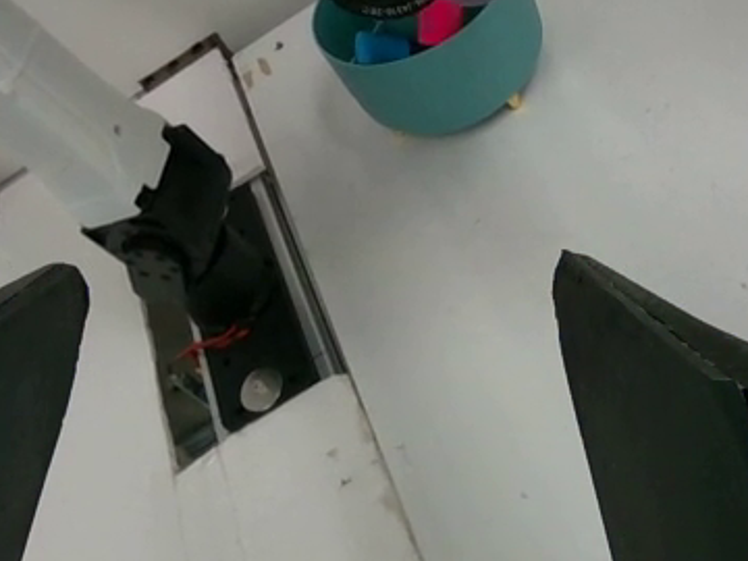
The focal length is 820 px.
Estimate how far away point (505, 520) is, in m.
0.411
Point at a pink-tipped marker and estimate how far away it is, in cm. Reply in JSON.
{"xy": [437, 32], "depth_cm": 51.3}
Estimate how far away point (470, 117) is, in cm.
55.7
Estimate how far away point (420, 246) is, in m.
0.542
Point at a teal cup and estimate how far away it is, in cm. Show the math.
Pixel: (447, 88)
Edge pixels: (333, 69), (536, 60)
Size in pixels = sqrt((536 - 333)^2 + (69 - 60)^2) = 203 px
Real size: about 13.9 cm
Depth = focal length * real size / size in pixels = 820 * 13.9 / 203 = 56.1 cm
